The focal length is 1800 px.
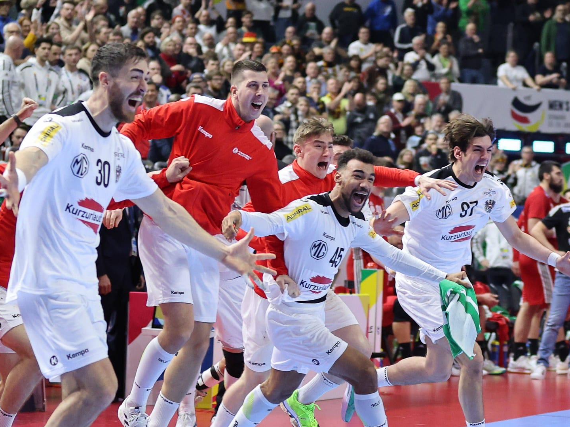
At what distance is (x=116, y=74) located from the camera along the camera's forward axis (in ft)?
30.1

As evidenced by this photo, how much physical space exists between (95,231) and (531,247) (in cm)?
579

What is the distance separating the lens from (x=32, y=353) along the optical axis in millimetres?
11903

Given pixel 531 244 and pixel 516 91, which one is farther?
pixel 516 91

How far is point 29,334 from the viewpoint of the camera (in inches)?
350

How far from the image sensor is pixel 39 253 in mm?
8721

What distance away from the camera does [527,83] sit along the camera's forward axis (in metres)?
39.5

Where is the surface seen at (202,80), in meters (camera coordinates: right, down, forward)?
(-1.23, -2.01, 27.03)

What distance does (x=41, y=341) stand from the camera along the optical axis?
28.9 ft

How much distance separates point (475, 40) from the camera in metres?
41.3

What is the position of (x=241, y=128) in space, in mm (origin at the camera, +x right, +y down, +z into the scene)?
(-323, -627, 13286)

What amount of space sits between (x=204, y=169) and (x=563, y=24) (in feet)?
105

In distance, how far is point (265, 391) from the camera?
12.0 metres

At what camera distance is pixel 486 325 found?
2458 cm

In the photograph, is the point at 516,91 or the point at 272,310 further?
the point at 516,91

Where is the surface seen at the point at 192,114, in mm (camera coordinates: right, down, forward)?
(-676, -723, 13110)

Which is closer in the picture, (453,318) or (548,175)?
(453,318)

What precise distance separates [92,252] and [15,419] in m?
7.07

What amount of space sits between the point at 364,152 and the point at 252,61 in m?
1.64

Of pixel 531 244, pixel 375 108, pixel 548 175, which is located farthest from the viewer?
pixel 375 108

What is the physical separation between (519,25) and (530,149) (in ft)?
34.9

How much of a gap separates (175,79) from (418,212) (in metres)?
15.5

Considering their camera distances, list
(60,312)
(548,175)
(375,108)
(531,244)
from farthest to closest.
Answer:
(375,108)
(548,175)
(531,244)
(60,312)
